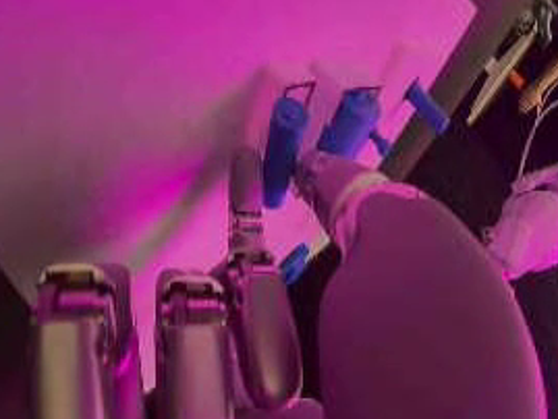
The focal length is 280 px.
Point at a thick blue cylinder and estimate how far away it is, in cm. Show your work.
Location: (355, 117)
Edge pixels: (334, 113), (369, 133)
Size in the image = sqrt((369 - 334)^2 + (133 - 113)^2) = 40 px
Physical size: about 2.0 cm
Depth = focal length * physical size / size in the image = 280 * 2.0 / 40 = 14.0 cm
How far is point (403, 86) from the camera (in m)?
0.23
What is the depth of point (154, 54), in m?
0.07
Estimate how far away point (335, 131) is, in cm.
13.7
